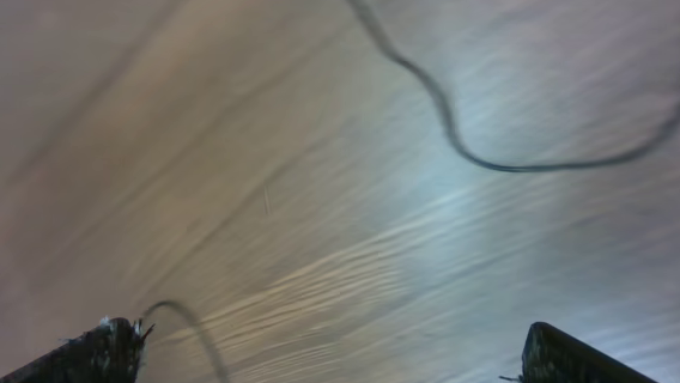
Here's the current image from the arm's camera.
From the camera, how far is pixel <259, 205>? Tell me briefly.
Estimated at 18.7 in.

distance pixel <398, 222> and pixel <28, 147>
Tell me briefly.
About 24.5 in.

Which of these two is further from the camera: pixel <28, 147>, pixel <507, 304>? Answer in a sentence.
Pixel <28, 147> is farther.

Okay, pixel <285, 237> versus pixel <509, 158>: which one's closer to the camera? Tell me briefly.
Going with pixel <509, 158>.

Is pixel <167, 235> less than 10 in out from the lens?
no

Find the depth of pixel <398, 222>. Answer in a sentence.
Its depth is about 15.8 in.

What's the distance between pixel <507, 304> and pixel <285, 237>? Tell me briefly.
9.8 in or so.

